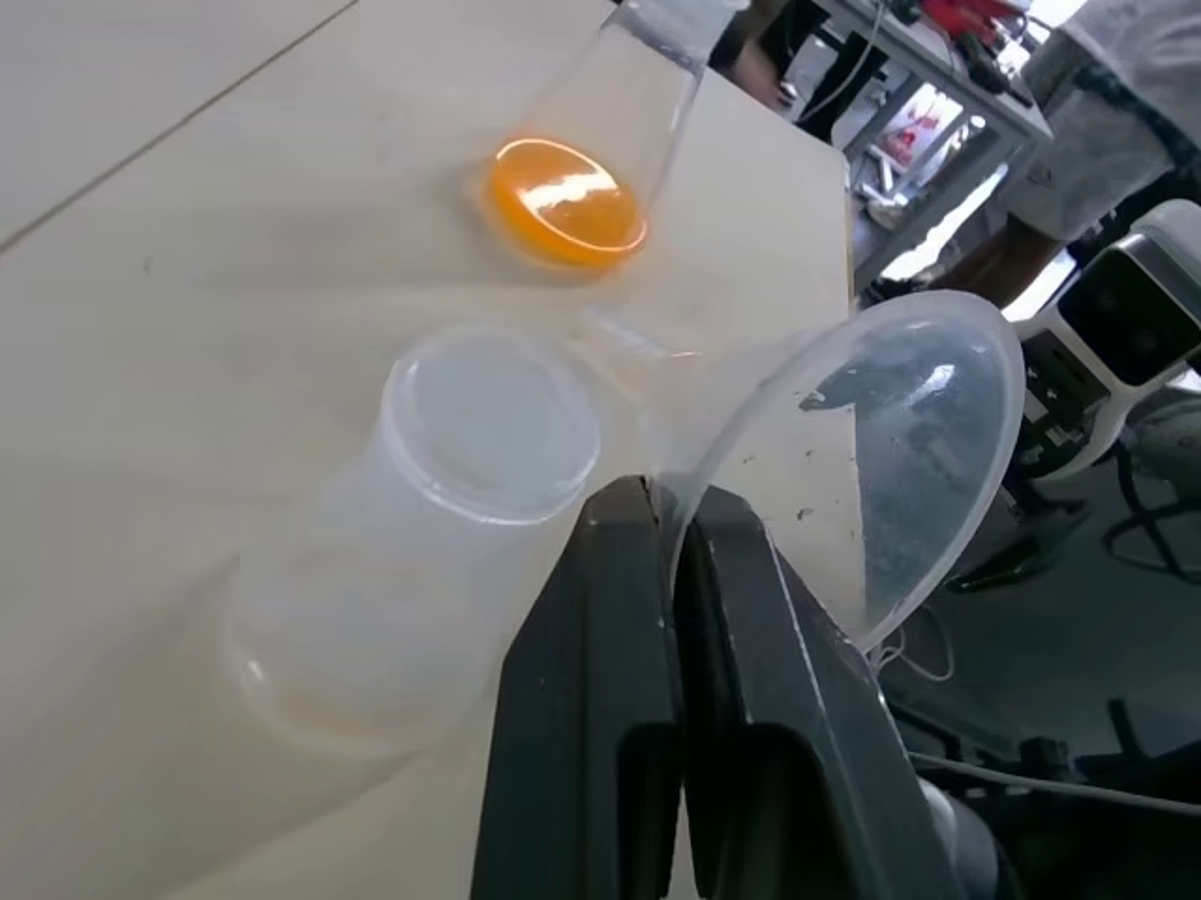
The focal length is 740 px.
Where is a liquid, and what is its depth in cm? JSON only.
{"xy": [556, 197], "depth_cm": 39.4}
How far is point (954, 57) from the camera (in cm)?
117.0
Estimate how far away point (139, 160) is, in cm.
29.1
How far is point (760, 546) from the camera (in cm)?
7.3
